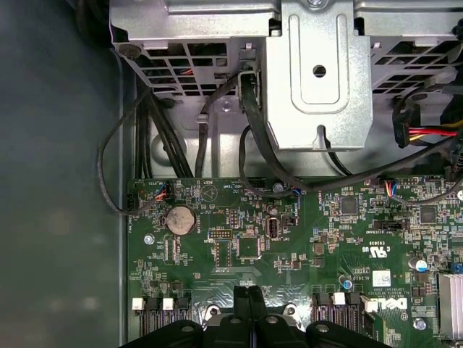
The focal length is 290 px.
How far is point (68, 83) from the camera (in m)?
0.14
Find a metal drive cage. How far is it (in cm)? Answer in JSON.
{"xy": [317, 72], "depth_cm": 13.2}
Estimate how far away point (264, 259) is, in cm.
20.7
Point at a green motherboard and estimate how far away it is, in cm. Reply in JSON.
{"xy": [289, 240], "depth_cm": 20.8}
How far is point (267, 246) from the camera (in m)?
0.21
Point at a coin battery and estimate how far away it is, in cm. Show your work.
Pixel: (181, 219)
Edges: (170, 208), (192, 230)
Apparent span = sqrt((192 - 170)^2 + (230 - 208)^2) = 31 px
Actual span ≈ 2.2 cm
Depth = focal length * actual span / apparent span = 290 * 2.2 / 31 = 20.6 cm
